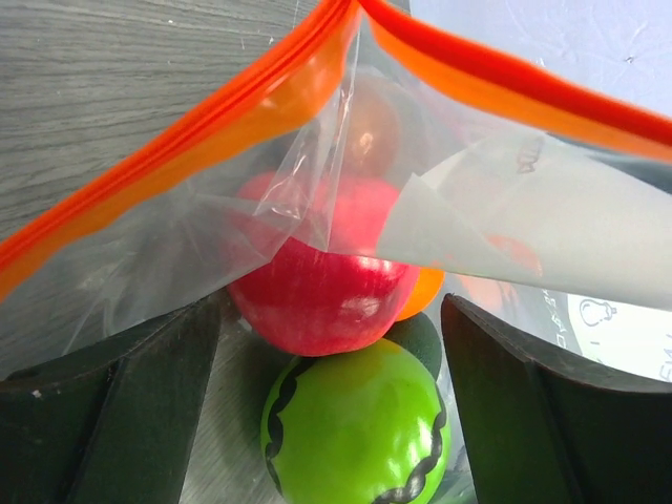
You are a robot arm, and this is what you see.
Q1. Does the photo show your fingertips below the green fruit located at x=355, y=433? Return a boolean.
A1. False.

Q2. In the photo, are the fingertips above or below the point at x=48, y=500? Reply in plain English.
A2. The fingertips appear above the point at x=48, y=500 in the photo.

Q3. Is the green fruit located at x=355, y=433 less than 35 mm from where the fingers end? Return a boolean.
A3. False

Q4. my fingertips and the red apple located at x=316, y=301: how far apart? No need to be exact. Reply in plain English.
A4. I'd put it at 5 mm.

